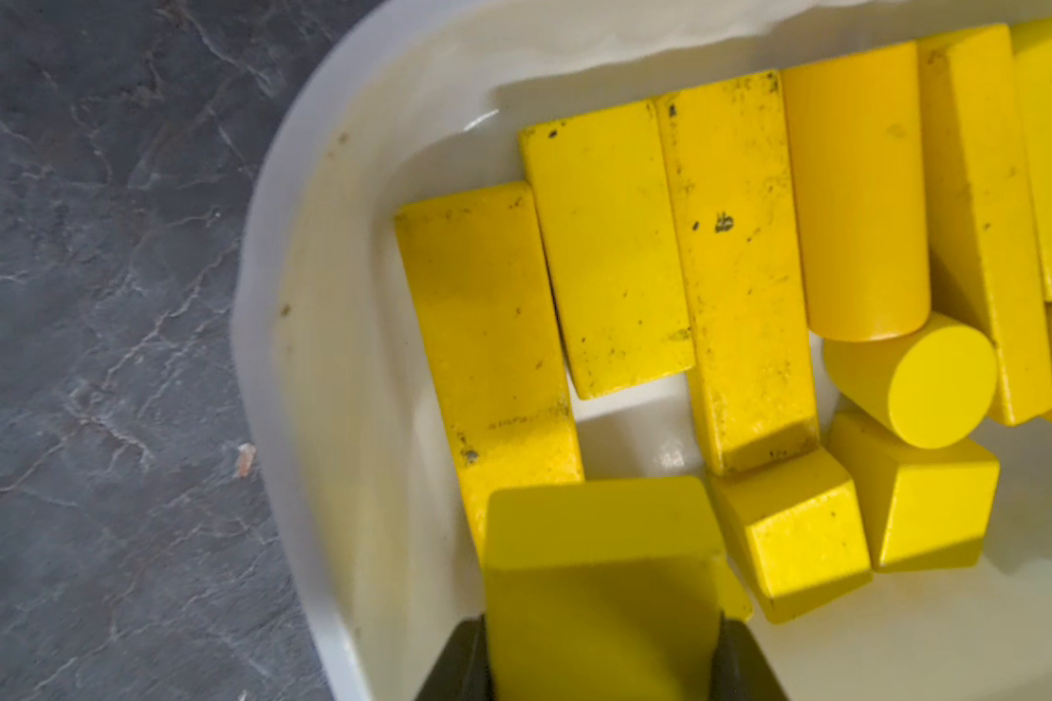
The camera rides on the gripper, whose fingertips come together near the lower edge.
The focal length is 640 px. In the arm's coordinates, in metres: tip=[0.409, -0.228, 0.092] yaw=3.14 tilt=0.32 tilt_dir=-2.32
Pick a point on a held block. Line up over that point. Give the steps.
Held block: at (600, 537)
Where the gripper would land: (597, 661)
Offset right in the image ≈ -0.001 m
Offset up in the image ≈ 0.025 m
Image right, in the arm's axes = (cos(yaw), sin(yaw)) = (cos(3.14), sin(3.14)) = (-1.000, 0.002)
Image up, in the arm's axes = (-sin(yaw), cos(yaw)) = (-0.002, -1.000)
Move = offset right × image right + offset up × image up = -0.001 × (-1.000, 0.002) + 0.025 × (-0.002, -1.000) = (0.001, -0.025) m
Goal = tip + move = (0.409, -0.228) + (0.001, -0.025) = (0.410, -0.253) m
Distance to move = √(0.001² + (-0.025)²) = 0.025 m
Lined up before moving (within 0.02 m)? 0.025 ≥ 0.02, so no
